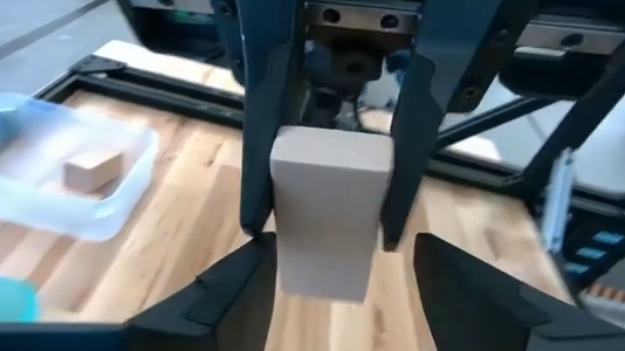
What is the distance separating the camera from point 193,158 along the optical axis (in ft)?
1.694

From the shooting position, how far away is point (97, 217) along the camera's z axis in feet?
1.165

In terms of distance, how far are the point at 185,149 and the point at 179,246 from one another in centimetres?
17.1

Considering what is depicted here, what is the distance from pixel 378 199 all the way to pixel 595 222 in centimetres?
71.8

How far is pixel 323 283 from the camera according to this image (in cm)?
13.4

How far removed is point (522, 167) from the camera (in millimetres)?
648

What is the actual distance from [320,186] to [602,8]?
11.0cm

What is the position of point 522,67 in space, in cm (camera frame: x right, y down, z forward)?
(8.1, -4.2, 14.5)

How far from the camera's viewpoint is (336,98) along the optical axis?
568 millimetres

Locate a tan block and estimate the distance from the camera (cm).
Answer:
[93,167], 39.9 cm

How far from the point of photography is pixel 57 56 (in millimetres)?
2325

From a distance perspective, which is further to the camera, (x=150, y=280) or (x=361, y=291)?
(x=150, y=280)

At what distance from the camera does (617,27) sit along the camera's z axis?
0.124 metres

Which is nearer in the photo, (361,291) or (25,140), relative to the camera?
(361,291)

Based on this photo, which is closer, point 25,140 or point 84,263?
point 84,263

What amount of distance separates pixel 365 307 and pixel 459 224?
0.733 ft

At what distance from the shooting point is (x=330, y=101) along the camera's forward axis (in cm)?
56.7

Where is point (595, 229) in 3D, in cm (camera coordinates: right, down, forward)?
(49.6, 9.5, 64.9)
